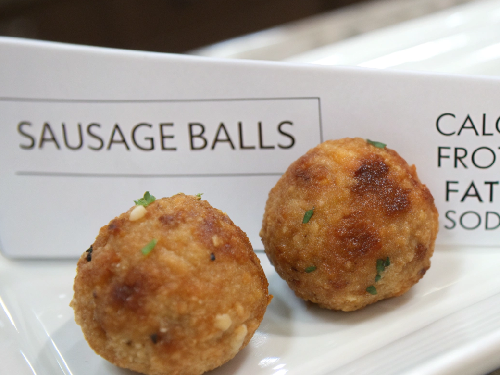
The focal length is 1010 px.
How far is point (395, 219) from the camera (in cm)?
20.7
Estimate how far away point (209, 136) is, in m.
0.225
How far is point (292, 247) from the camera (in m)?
0.207
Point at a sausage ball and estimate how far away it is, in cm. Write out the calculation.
Location: (169, 288)
Endpoints: (72, 306), (262, 272)
Apparent span = sqrt((262 - 72)^2 + (306 - 272)^2) = 193 px
Real span ≈ 3.7 cm
Depth = focal length * real span / apparent span = 1010 * 3.7 / 193 = 19.4 cm
